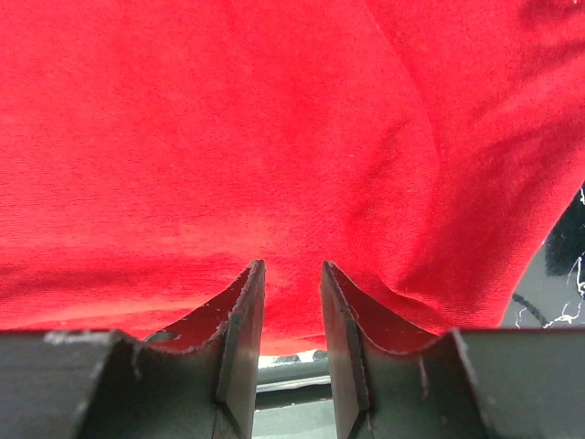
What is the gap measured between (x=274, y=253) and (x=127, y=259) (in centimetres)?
7.5

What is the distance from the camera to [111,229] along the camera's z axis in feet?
0.564

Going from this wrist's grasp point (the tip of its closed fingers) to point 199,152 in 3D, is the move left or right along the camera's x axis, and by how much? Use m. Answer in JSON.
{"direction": "left", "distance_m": 0.042}

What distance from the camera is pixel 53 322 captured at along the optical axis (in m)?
0.187

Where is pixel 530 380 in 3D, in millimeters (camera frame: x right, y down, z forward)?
(21, 14, 31)

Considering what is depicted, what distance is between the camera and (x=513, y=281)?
0.514 ft

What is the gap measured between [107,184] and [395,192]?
134 millimetres

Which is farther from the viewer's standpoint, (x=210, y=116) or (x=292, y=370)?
(x=292, y=370)

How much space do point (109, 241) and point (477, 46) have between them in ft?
0.633

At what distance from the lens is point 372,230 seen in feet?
0.589

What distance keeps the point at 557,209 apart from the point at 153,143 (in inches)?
7.20

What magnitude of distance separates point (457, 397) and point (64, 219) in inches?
7.11

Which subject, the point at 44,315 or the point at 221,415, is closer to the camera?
the point at 221,415

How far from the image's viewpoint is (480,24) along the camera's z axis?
151 millimetres

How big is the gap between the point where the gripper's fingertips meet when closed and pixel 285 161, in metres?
0.053

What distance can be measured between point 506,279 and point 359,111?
99 mm

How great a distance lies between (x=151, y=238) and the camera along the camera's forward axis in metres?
0.178

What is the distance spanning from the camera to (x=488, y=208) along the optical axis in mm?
165

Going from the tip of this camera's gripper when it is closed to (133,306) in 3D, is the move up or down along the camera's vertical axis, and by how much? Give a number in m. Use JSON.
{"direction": "down", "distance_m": 0.025}

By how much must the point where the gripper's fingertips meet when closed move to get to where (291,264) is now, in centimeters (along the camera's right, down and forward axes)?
(-0.1, 0.3, 4.7)

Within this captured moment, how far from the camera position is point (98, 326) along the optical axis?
195 mm

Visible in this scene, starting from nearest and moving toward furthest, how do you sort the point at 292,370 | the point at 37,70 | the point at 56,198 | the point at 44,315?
the point at 37,70
the point at 56,198
the point at 44,315
the point at 292,370

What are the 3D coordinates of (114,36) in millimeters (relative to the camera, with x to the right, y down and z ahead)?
(-69, -71, 134)

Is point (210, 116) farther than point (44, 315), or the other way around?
point (44, 315)

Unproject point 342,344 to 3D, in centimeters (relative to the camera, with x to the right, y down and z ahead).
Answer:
(1.1, 2.9, 8.4)

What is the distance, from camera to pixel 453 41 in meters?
0.153

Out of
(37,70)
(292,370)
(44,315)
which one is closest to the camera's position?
(37,70)
